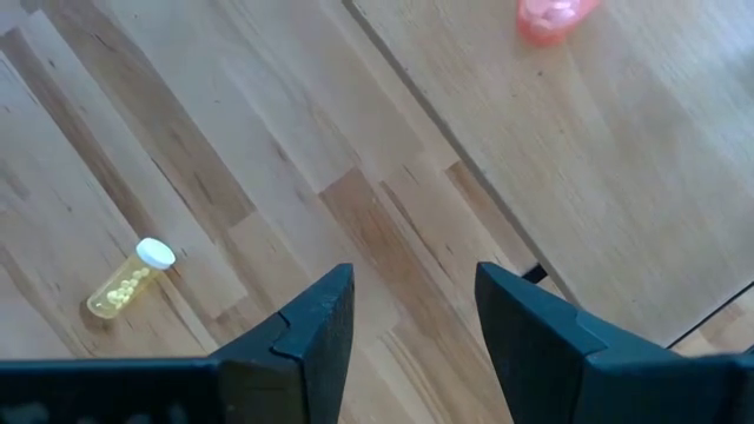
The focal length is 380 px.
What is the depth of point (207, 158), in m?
0.293
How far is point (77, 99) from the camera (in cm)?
29.5
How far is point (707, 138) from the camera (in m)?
0.152
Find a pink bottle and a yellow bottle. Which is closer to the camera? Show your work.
Pink bottle: pixel (548, 18), depth ≈ 14.6 cm
Yellow bottle: pixel (153, 258), depth ≈ 27.4 cm
Depths: 14.6 < 27.4
Closer: pink bottle
